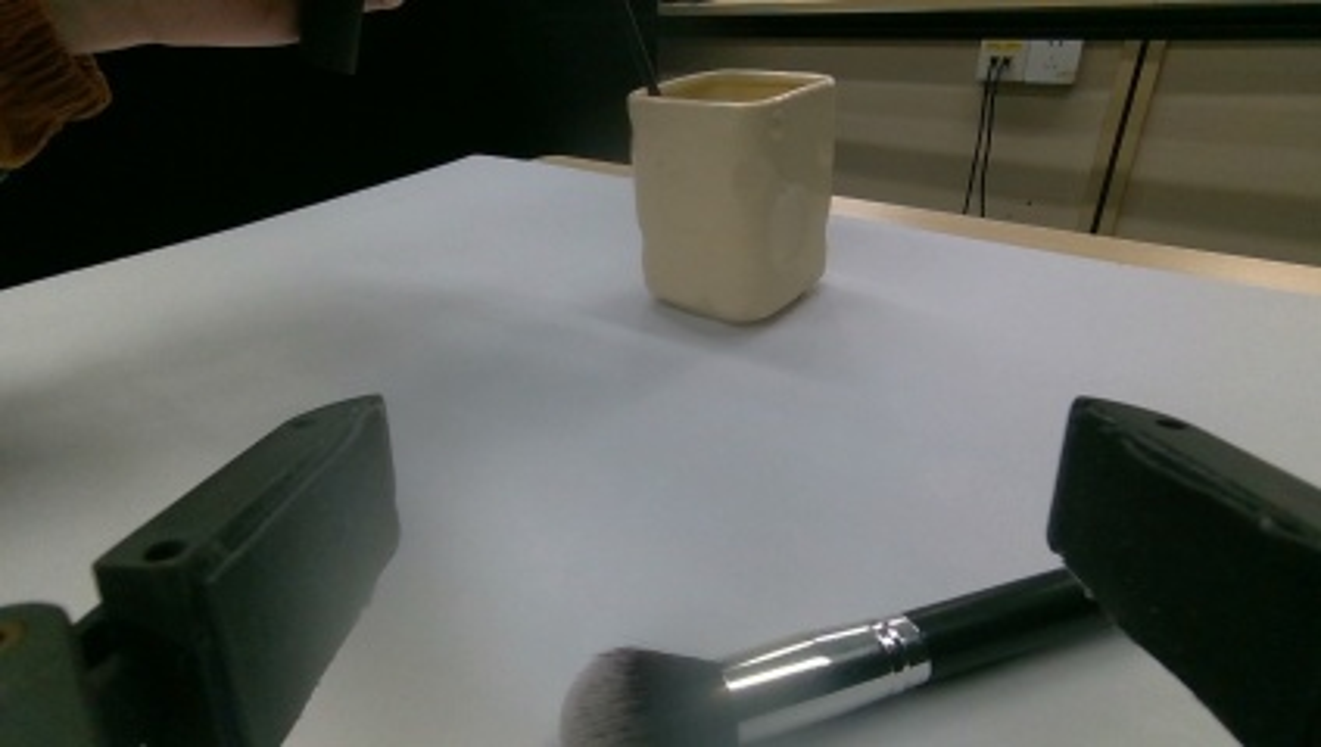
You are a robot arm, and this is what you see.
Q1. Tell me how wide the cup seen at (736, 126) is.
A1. 3.8 in

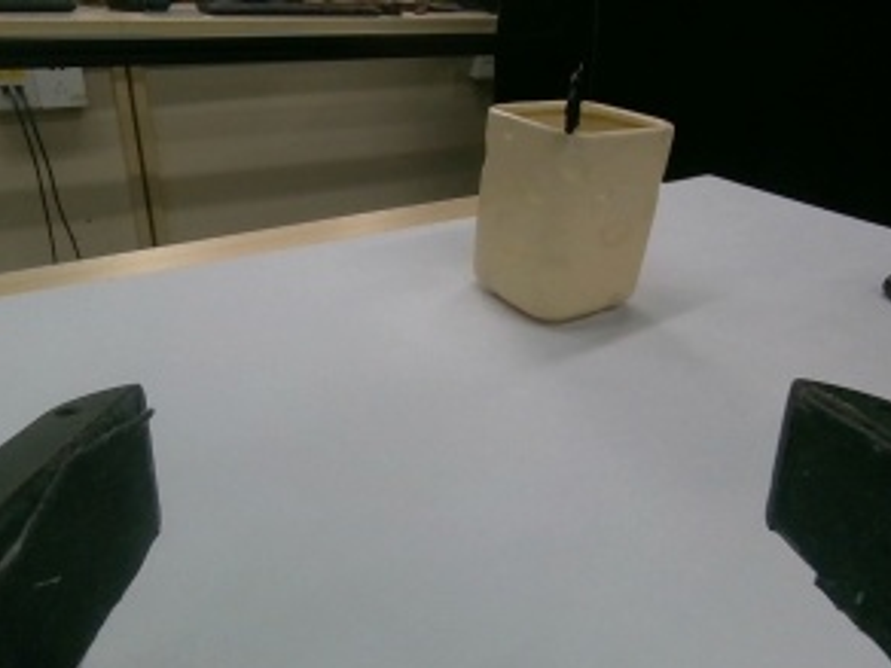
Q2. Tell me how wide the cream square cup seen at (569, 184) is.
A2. 3.9 in

